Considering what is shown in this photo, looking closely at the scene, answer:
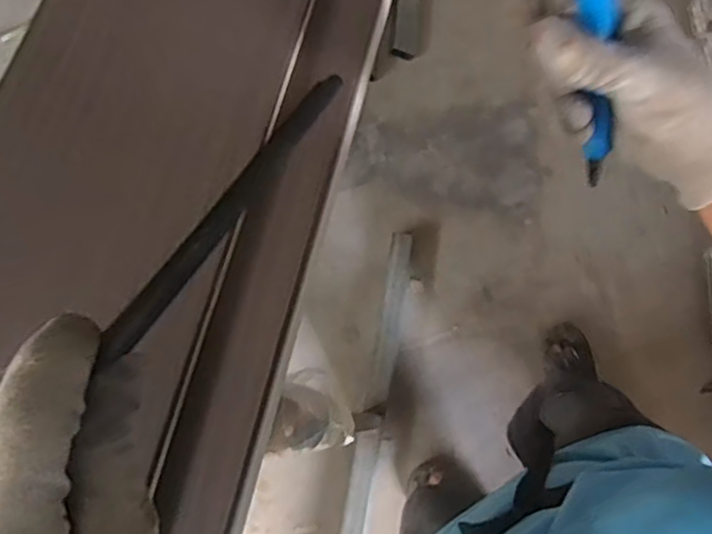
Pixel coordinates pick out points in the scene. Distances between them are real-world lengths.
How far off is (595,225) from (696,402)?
43.4 centimetres

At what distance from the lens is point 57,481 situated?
19.7 centimetres

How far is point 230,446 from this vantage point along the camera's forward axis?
0.36m

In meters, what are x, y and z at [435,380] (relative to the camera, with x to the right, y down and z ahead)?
(0.185, 0.238, 1.342)

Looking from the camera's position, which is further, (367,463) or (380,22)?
(367,463)

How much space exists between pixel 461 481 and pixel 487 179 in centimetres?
67.7

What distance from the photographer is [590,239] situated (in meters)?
1.34

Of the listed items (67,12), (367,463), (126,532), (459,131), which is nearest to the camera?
(126,532)

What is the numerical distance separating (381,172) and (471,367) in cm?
49.0

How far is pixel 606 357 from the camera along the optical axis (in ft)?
4.38

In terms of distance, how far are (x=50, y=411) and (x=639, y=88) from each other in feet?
0.86

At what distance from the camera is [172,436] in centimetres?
36.3

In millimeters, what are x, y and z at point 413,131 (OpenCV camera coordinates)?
(153, -339, 1478)

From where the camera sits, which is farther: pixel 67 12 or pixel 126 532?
pixel 67 12

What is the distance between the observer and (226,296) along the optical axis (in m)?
0.38

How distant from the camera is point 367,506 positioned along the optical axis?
126.2 centimetres

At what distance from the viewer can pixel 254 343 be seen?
37.1 cm

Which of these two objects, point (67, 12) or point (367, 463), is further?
point (367, 463)

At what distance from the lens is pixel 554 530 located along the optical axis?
0.33 metres

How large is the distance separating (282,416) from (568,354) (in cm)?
95.9

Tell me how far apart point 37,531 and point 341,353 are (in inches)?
48.74

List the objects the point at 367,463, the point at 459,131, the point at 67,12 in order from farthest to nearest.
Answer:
the point at 459,131, the point at 367,463, the point at 67,12

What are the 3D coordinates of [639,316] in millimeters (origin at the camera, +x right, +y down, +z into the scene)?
(642, 108, 1304)
